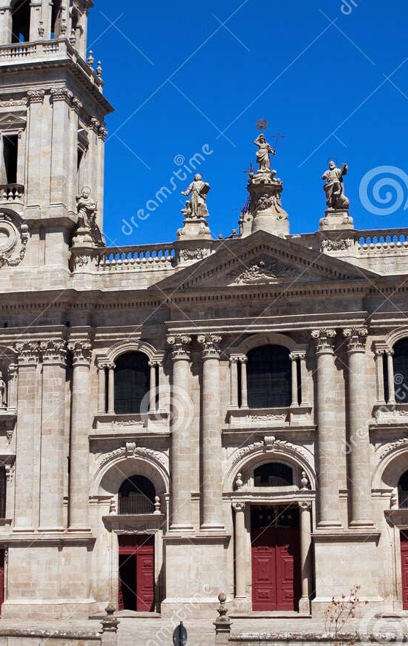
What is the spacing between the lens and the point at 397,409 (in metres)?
37.4

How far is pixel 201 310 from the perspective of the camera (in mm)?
39482

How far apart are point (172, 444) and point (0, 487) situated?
7128mm

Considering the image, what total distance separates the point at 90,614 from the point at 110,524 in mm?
3466

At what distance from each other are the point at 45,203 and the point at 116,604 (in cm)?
1640

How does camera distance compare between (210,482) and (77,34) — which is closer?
(210,482)

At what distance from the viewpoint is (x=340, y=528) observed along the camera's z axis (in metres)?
36.3

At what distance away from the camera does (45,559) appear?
126 ft

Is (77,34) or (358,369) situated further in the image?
(77,34)

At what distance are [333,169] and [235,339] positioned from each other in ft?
25.9

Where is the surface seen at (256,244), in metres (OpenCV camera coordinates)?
(2.02, -3.03, 38.85)

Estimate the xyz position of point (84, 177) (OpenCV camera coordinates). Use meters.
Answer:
(-5.36, -6.56, 45.69)

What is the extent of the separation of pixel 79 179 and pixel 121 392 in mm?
10499

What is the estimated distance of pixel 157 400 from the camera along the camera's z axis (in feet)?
130

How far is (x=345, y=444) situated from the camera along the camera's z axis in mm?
37301

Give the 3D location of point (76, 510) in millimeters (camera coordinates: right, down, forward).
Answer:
(-4876, 7218, 39024)

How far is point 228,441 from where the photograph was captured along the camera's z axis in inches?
1518

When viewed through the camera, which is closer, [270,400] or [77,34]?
[270,400]

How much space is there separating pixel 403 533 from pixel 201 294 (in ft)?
39.0

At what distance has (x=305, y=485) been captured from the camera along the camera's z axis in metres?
37.7

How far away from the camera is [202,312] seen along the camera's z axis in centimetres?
3945
